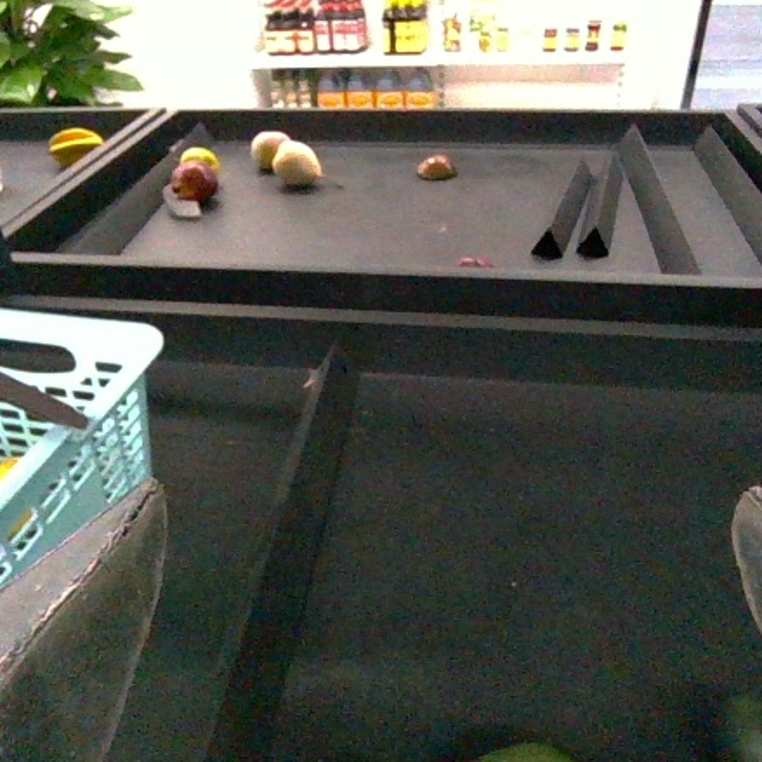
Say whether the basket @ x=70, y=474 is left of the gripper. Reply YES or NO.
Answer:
YES
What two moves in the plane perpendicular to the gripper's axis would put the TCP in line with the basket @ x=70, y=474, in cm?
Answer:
22.9cm to the left and 23.7cm down
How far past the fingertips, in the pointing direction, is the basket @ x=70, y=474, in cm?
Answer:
28.9cm
